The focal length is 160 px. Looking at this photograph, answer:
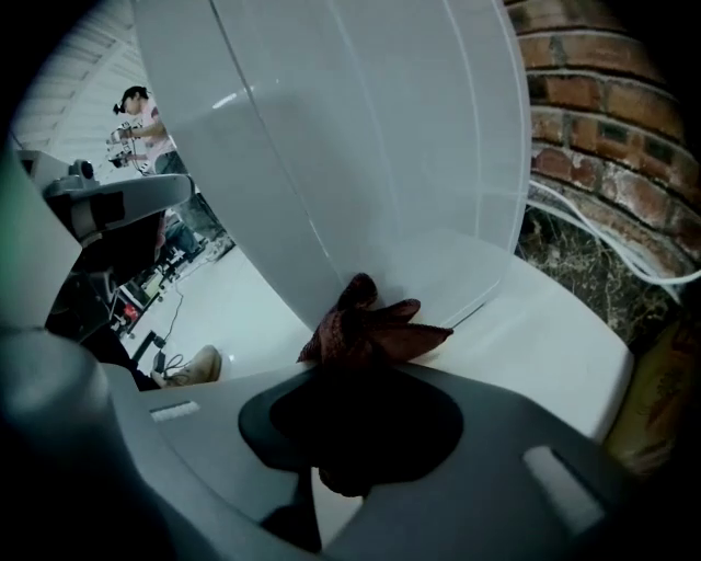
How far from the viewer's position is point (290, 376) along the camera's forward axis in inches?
2.82

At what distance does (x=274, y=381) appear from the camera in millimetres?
65

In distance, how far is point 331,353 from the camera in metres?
0.09

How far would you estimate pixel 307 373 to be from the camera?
77 mm

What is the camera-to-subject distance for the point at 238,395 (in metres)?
0.05

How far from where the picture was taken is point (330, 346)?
89mm
